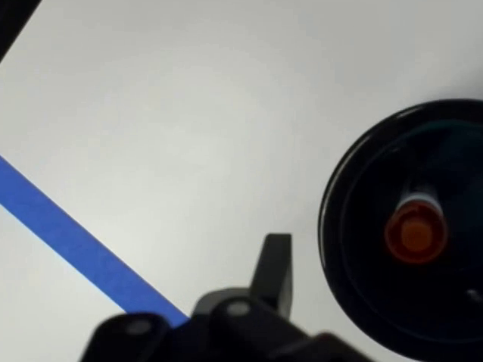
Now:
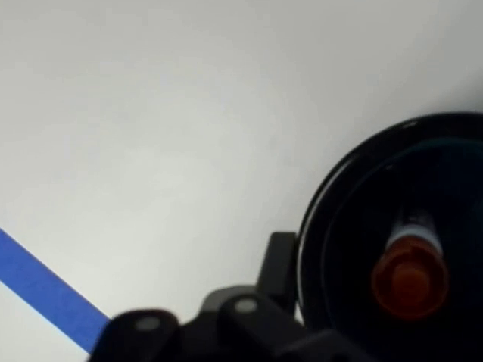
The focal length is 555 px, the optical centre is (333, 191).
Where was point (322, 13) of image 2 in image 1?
[341, 9]
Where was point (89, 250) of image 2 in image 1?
[127, 218]
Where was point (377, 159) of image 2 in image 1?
[390, 137]
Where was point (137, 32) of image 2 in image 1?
[175, 23]
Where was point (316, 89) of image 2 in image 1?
[334, 77]
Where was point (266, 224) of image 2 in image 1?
[287, 197]
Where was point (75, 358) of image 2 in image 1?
[112, 315]
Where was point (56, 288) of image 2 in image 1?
[97, 252]
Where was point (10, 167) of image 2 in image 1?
[58, 142]
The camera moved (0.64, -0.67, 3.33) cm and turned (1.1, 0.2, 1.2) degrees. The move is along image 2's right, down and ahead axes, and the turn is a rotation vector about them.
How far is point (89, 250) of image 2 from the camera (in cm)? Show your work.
In image 1: (127, 218)
Lens distortion: small
With the camera's turn undone = (127, 218) rotated by (-1.1, -0.2, -1.2) degrees = (125, 233)
Disparity in x = 125 - 89 = 36 px
Pixels from centre = 125 - 333 = -208 px
Depth = (focal length * move right - pixels from centre * move ahead) / disparity = (555 * 0.64 - (-208) * 3.33) / 36 = (355.2 - (-692.64)) / 36 = 1047.84 / 36 = 29.1 cm
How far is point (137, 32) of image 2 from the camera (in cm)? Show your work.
In image 1: (175, 23)
Lens distortion: small
With the camera's turn undone = (175, 23) rotated by (-1.1, -0.2, -1.2) degrees = (170, 38)
Disparity in x = 170 - 137 = 33 px
Pixels from centre = 170 - 333 = -163 px
Depth = (focal length * move right - pixels from centre * move ahead) / disparity = (555 * 0.64 - (-163) * 3.33) / 33 = (355.2 - (-542.79)) / 33 = 897.99 / 33 = 27.2 cm
